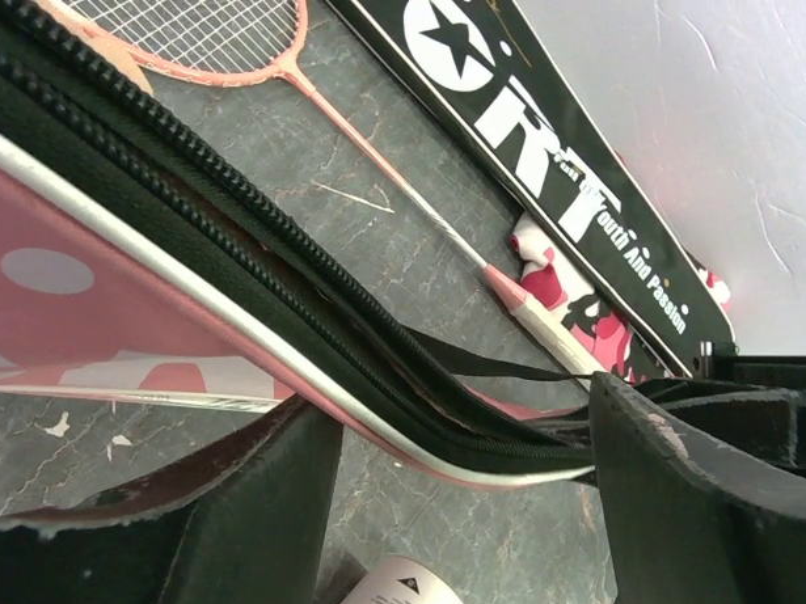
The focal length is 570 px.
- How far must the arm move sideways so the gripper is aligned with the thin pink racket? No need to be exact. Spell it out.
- Left: sixteen centimetres
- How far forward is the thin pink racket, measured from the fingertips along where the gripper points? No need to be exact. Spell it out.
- Twenty-eight centimetres
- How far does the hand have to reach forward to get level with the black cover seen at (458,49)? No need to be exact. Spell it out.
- Forty centimetres
